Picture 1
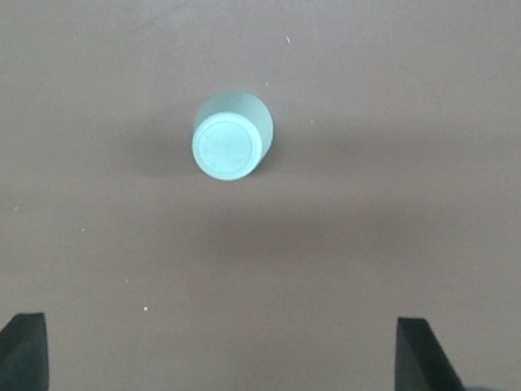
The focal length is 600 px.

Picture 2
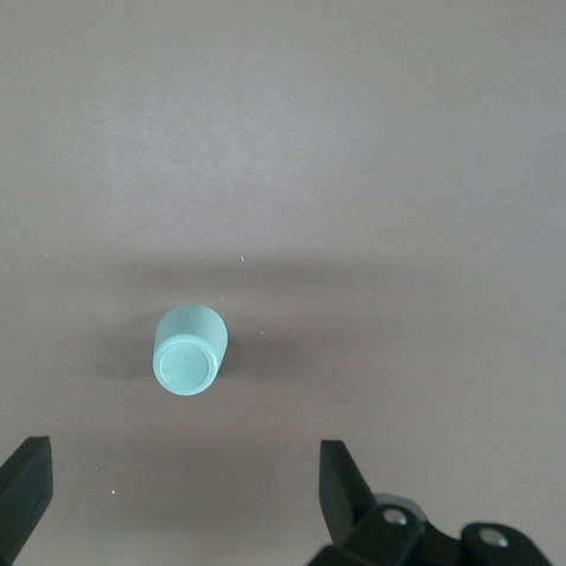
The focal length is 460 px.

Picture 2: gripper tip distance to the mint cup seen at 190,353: 9 inches
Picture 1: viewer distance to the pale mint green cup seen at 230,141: 19 inches
